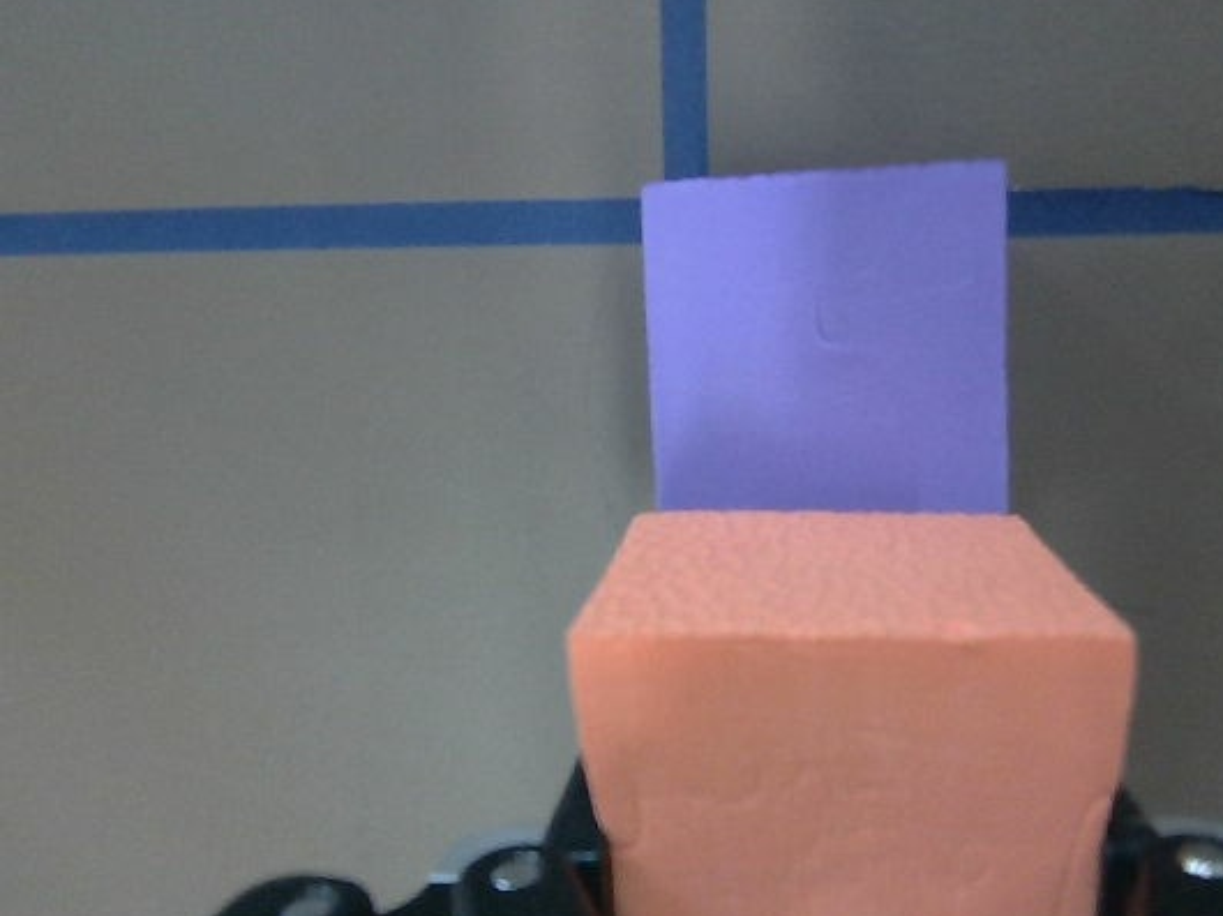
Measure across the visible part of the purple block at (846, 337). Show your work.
Physical size: about 5.7 cm
Edges: (648, 339), (1008, 336)
Size in pixels = sqrt((1008 - 648)^2 + (339 - 336)^2) = 360 px
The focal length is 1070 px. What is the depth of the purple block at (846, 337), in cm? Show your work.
Depth = focal length * physical size / size in pixels = 1070 * 5.7 / 360 = 16.9 cm
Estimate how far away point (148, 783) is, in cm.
26.2
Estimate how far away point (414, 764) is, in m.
0.26
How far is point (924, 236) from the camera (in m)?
0.17
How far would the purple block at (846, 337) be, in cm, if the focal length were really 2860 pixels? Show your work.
Depth = focal length * physical size / size in pixels = 2860 * 5.7 / 360 = 45.3 cm
